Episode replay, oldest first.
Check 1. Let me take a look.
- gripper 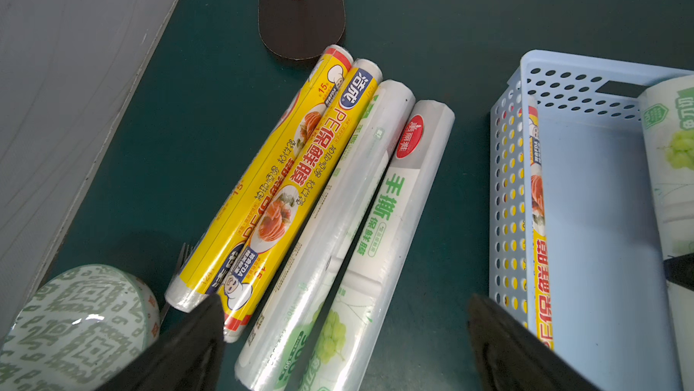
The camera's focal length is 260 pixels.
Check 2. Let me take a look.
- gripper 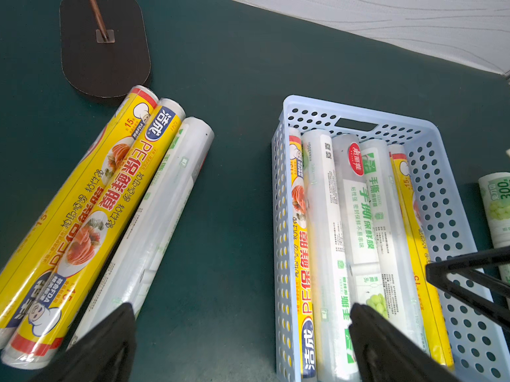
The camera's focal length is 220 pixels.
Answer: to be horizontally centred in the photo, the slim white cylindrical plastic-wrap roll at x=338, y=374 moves left.
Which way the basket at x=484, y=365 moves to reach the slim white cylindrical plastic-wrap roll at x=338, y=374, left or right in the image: left.
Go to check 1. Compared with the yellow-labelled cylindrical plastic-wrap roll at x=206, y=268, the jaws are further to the right in the image.
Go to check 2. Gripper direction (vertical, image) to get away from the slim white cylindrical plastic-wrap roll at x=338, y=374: up.
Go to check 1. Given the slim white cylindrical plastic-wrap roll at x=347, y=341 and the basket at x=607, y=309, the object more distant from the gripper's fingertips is the basket.
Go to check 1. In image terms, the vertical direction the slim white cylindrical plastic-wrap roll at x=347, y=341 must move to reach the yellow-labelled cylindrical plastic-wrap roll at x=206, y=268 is up.
